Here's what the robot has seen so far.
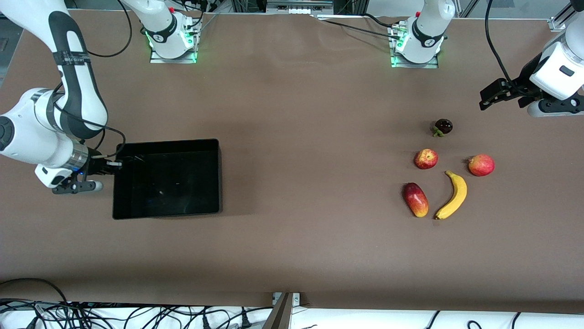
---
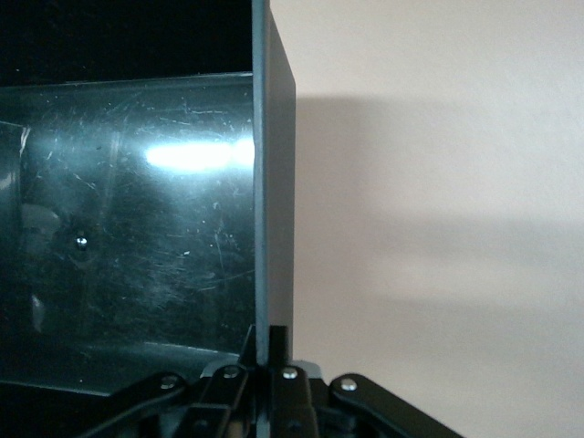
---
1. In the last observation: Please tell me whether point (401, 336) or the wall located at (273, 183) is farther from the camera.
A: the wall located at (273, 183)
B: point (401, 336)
B
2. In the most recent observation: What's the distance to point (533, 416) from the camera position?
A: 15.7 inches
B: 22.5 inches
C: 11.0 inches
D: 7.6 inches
C
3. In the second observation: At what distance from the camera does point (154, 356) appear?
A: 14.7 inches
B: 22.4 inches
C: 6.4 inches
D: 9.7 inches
D
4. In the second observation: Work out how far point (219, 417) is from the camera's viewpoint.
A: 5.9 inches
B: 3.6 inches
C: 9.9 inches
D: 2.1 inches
B
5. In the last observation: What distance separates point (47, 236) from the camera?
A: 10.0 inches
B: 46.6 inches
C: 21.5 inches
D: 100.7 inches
A
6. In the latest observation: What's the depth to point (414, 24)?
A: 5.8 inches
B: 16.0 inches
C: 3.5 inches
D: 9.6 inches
D
